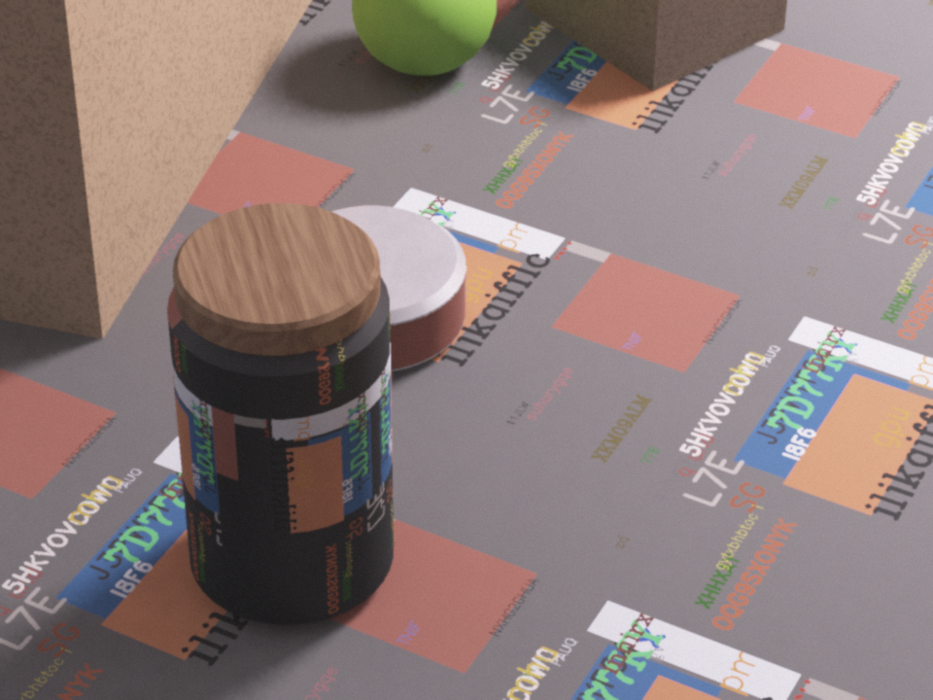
Q1. What's the as-the-crow-flies distance from the jar seen at column 284, row 411 to point column 207, row 316?
A1. I'd say 0.045 m.

Q2. hey which is further back, the jar seen at column 284, row 411 or point column 714, row 168
A2. That's point column 714, row 168.

Q3. Tell me the distance between the camera and point column 94, row 127.
A3. 1.070 m, roughly.

Q4. Please tell me the depth of point column 398, row 60 as seen from the camera.
A4. Roughly 1.262 m from the viewpoint.

Q5. point column 207, row 316 vs point column 413, row 397, which is further away
A5. That's point column 413, row 397.

Q6. Depth estimate for point column 750, row 328, please.
A6. I'd say 1.135 m.

Q7. Find the real distance, not the image one, between point column 413, row 397 and point column 398, row 60.
A7. 0.234 m or so.

Q8. Is point column 7, row 24 at less than 0.5 m from the camera? Answer yes or no.
A8. No.

